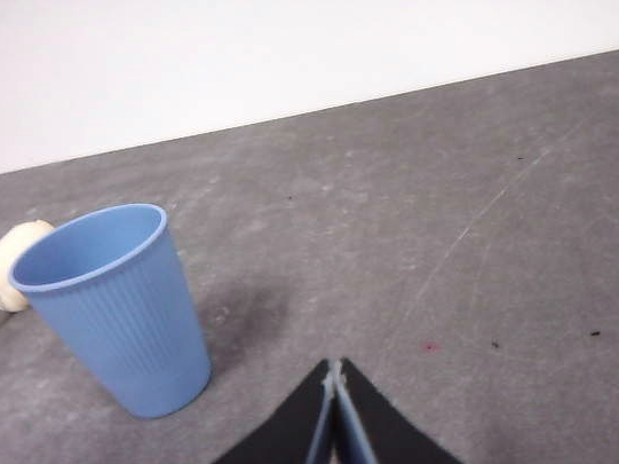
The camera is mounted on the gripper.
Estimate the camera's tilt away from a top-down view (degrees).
62
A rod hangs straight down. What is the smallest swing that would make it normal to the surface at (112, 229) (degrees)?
82
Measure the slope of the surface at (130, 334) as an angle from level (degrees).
85
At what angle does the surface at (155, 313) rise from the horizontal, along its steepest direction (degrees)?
83
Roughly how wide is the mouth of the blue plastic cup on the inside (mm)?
76
